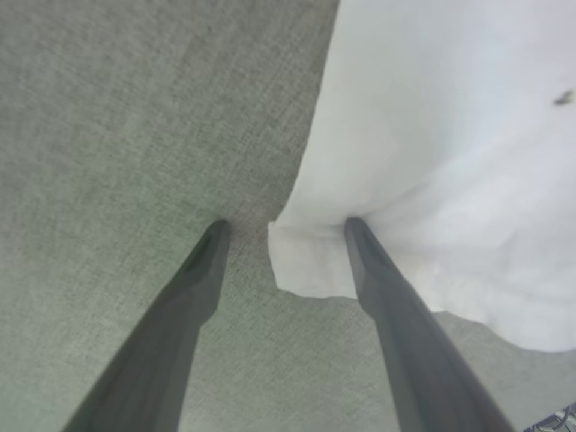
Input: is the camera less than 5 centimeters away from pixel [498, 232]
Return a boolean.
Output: false
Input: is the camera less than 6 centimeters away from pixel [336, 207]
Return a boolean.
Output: false
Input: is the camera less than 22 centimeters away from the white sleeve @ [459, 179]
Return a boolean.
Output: true
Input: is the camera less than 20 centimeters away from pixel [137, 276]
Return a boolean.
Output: true
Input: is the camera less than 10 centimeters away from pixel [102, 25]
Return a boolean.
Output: true
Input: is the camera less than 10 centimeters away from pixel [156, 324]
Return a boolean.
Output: true
